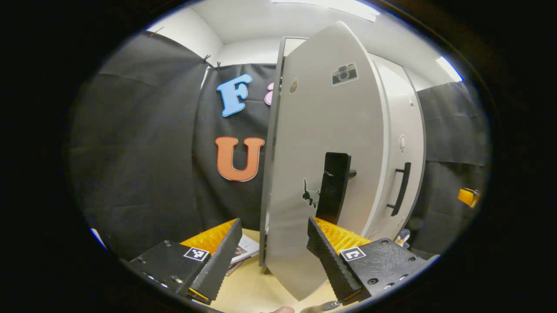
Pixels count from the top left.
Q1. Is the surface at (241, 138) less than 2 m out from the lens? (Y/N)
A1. Y

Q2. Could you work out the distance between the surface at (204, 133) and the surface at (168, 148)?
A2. 0.30 m

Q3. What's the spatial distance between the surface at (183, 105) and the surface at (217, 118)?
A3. 0.26 m

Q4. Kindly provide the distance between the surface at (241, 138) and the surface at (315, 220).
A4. 0.81 m

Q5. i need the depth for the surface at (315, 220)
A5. 0.13 m

